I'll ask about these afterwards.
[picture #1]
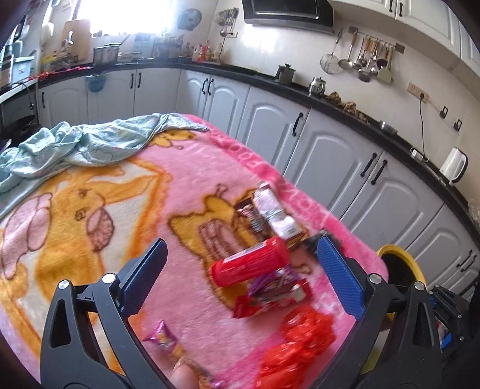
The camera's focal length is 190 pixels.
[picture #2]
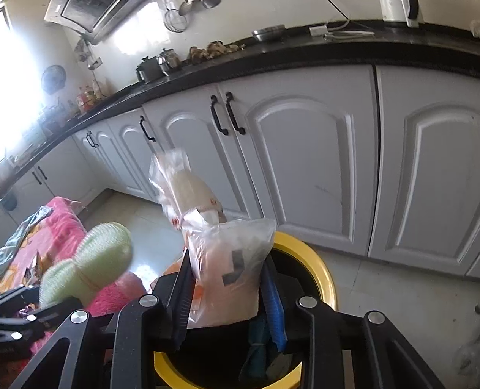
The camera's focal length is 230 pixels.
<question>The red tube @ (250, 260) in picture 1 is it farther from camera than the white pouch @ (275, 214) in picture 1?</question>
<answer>no</answer>
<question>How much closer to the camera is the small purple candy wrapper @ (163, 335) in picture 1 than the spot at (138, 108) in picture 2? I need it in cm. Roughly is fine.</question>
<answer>68</answer>
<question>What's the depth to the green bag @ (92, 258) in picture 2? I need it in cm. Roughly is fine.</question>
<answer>16</answer>
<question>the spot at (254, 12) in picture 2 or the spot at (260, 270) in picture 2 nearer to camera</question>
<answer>spot at (260, 270) in picture 2</answer>
